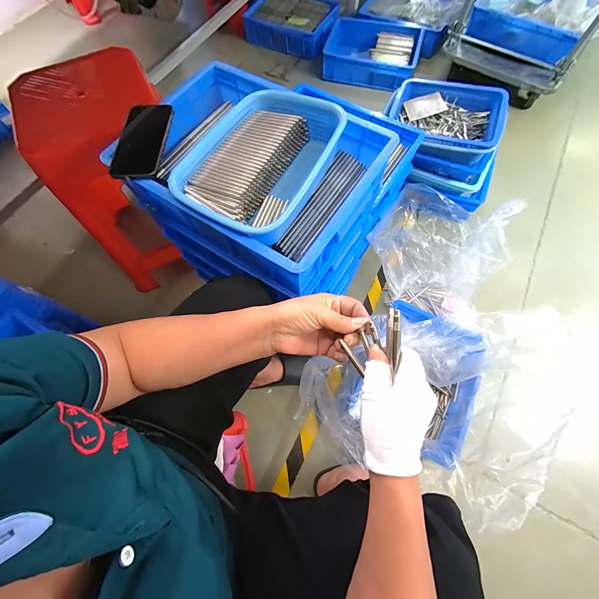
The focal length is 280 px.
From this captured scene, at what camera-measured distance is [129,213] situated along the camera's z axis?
1039mm

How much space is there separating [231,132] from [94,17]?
1698 millimetres

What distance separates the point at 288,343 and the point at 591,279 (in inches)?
43.46

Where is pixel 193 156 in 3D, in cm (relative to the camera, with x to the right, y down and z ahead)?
(-17.4, -23.4, 45.5)

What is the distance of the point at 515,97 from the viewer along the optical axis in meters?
1.207

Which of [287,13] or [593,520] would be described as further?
[287,13]

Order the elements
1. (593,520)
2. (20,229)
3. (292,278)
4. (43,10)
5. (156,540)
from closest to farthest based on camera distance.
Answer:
1. (156,540)
2. (292,278)
3. (593,520)
4. (20,229)
5. (43,10)

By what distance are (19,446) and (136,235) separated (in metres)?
1.131

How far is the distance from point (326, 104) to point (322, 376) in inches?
24.42

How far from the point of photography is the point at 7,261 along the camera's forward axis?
3.213ft

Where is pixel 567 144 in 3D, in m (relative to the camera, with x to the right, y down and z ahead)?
(1.067, -0.618, 1.102)

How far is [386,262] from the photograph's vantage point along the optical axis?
85.6 cm

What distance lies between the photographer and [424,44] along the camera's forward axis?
49.92 inches

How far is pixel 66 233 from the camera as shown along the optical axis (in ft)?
3.339

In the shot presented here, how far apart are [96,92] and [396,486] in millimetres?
868

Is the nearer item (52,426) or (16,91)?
(52,426)

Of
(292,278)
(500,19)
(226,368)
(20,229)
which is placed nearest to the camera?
(226,368)

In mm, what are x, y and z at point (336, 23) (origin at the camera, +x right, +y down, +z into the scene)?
(172, -1291, 1298)

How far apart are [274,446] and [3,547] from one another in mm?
673

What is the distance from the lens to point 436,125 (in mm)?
845

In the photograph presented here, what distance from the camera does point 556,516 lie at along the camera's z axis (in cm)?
66.9

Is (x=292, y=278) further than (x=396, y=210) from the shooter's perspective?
No

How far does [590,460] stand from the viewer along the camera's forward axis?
0.697 meters
